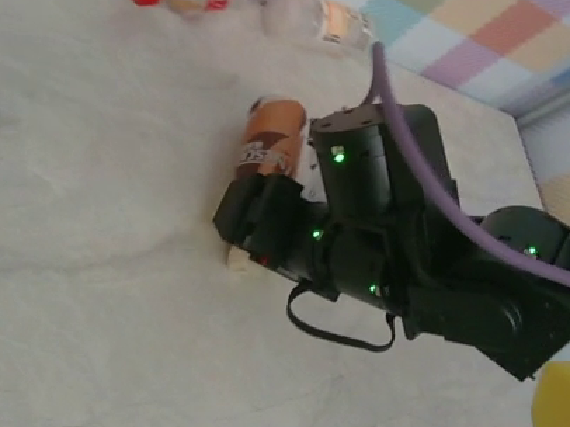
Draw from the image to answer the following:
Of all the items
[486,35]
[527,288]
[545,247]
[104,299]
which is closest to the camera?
[527,288]

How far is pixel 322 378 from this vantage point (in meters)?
0.497

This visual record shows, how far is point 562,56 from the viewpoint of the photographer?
837 mm

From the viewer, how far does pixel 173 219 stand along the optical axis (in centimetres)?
46.1

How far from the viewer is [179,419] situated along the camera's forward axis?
403 mm

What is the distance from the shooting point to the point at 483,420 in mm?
610

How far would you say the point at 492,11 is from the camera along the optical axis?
0.727 meters

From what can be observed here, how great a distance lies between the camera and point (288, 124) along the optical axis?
1.700 ft

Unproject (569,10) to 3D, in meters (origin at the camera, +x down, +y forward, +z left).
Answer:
(-0.273, 0.744, -0.382)

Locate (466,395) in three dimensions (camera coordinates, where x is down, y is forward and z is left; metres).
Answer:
(0.194, 0.609, -0.193)

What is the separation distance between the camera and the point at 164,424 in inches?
15.57

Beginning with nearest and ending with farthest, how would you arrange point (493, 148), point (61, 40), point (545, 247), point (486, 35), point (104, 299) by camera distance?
point (545, 247)
point (104, 299)
point (61, 40)
point (486, 35)
point (493, 148)

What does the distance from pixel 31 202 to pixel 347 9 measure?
43.7cm

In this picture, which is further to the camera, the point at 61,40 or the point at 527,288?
the point at 61,40

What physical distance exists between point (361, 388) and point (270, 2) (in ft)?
1.393

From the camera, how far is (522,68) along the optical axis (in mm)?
852

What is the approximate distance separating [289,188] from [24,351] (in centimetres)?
21.3

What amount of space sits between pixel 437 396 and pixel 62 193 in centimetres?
41.8

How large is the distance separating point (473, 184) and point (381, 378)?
361mm

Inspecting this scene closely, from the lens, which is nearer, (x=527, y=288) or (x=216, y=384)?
(x=527, y=288)

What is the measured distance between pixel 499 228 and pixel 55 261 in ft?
0.960

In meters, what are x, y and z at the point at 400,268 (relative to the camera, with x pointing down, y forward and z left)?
(0.032, 0.323, -0.066)

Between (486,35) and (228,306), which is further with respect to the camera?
(486,35)
